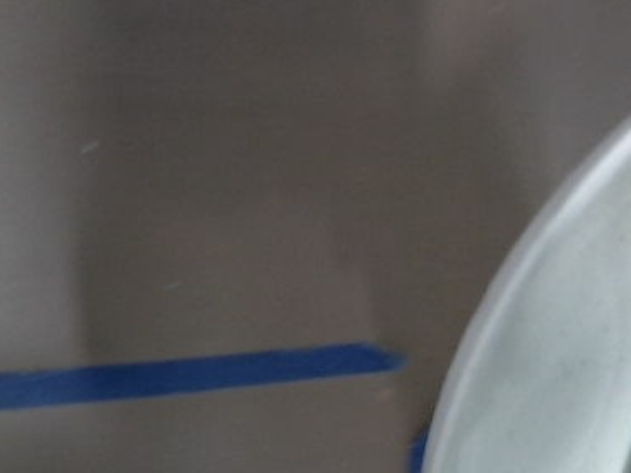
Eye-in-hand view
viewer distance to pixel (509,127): 25.3 centimetres.
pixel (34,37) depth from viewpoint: 20.5 centimetres.
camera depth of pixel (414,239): 25.0 centimetres.
